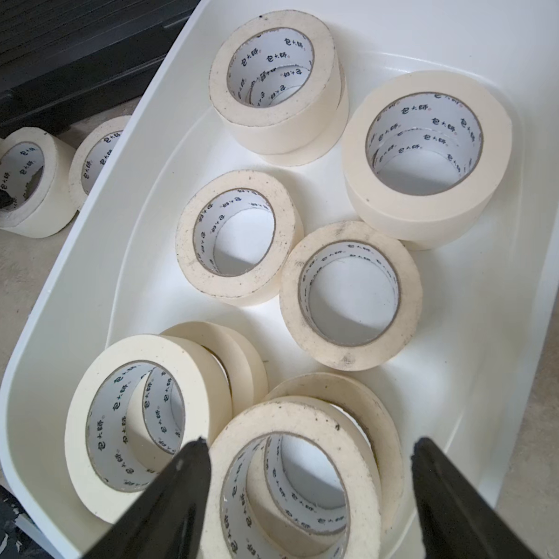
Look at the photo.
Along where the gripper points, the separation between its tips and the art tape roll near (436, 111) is 21 cm.
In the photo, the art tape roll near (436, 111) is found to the right of the gripper.
